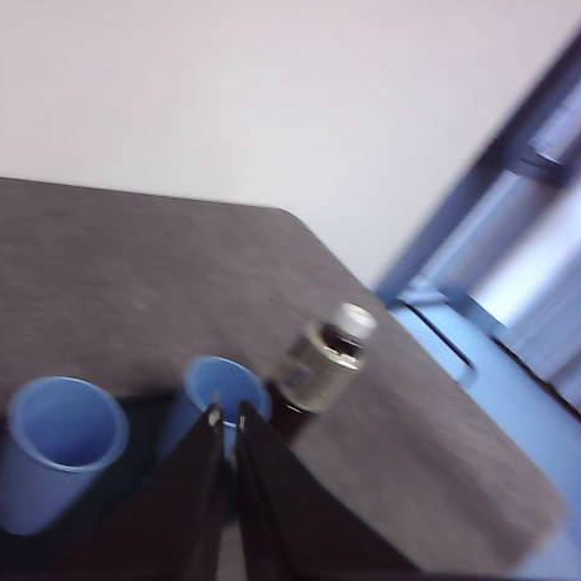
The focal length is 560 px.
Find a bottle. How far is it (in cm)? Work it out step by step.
Location: (326, 355)
Edges: (291, 349), (343, 389)
Size in pixels = sqrt((343 - 291)**2 + (389 - 349)**2) = 66 px
True size ~ 6.6 cm
Depth = focal length * true size / size in pixels = 560 * 6.6 / 66 = 56.0 cm
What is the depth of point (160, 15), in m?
0.780
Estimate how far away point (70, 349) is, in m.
0.630
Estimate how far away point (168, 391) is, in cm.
65.3
